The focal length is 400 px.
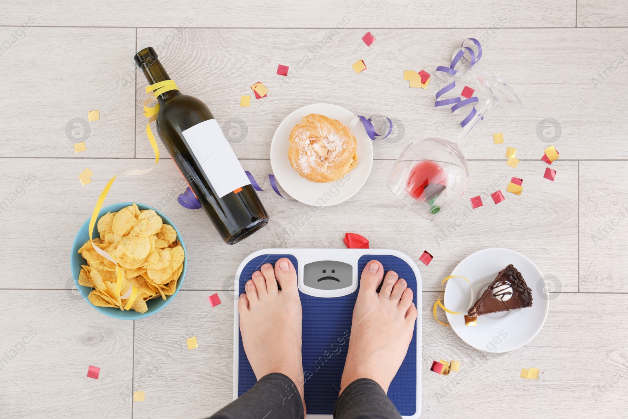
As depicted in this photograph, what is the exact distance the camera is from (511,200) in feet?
2.99

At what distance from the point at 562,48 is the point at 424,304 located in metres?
0.67

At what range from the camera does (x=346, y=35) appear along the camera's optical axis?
92cm

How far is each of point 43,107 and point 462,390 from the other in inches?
45.3

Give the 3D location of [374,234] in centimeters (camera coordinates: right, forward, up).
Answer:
(14, 91, -6)

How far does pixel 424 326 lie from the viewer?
901 millimetres

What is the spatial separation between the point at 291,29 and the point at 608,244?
877 mm

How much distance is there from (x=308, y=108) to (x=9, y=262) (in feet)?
2.49

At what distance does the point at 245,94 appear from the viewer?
0.91m

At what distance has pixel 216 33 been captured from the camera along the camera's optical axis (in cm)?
92

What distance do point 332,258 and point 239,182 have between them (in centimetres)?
27

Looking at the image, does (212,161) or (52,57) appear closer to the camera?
(212,161)

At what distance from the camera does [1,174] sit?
92 centimetres

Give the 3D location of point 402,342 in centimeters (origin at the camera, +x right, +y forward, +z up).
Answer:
(19, 88, -29)

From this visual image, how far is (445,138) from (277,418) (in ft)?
2.23

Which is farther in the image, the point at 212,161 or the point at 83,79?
the point at 83,79

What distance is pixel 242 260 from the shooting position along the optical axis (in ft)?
2.95

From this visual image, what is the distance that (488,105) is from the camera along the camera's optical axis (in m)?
0.85

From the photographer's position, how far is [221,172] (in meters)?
0.77

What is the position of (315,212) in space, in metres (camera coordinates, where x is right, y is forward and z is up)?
(0.00, 0.90, -0.01)

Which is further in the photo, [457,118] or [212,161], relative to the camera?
[457,118]
